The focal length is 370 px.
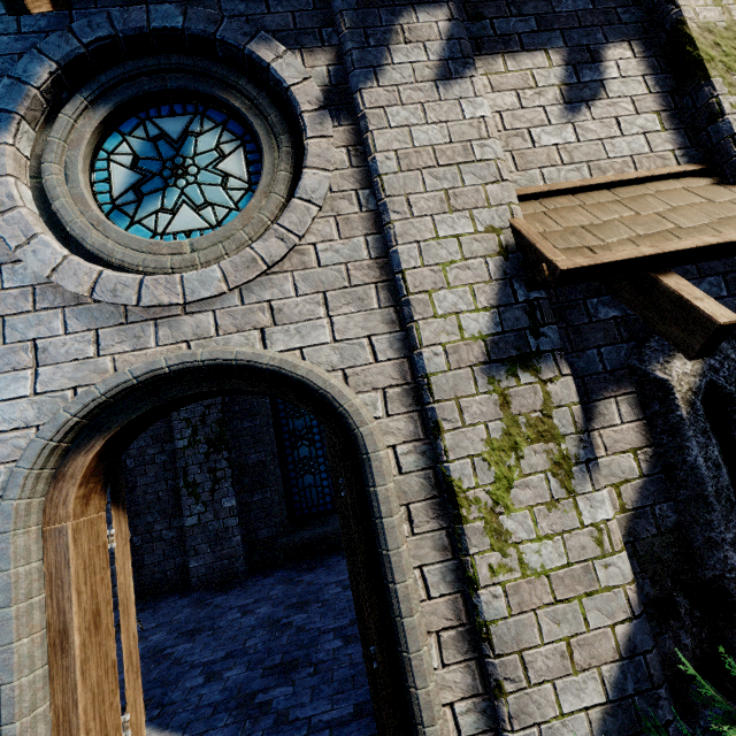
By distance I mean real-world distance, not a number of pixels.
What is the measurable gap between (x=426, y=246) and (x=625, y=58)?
2.81m

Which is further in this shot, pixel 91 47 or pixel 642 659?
pixel 91 47

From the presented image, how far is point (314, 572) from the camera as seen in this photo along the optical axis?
21.5 ft

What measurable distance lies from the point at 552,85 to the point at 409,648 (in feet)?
14.4

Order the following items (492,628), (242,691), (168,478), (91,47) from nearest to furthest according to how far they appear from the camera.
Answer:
(492,628) → (91,47) → (242,691) → (168,478)

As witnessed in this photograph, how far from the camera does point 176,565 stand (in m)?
7.18

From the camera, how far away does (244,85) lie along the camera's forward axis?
2.94m

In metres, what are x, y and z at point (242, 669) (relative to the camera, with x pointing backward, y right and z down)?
(-3.97, -1.36, 3.25)

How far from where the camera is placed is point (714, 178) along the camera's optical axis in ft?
9.93

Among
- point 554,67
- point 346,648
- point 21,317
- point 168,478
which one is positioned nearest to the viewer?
point 21,317

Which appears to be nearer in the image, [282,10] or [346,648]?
[282,10]

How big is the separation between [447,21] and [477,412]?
10.3 ft

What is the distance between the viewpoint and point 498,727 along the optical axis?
212 centimetres

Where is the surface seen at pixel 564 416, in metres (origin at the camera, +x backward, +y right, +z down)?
(-2.41, 1.28, 0.32)

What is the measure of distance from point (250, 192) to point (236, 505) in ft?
20.3

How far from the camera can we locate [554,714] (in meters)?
2.07

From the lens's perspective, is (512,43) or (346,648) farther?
(346,648)

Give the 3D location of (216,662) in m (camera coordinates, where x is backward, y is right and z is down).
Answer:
(-4.21, -1.73, 3.38)

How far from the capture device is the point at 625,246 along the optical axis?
2.41m

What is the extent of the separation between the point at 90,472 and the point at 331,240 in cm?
222

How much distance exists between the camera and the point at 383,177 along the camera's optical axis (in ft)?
8.70

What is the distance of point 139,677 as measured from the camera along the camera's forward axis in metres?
2.49

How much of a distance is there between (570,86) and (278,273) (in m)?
3.04
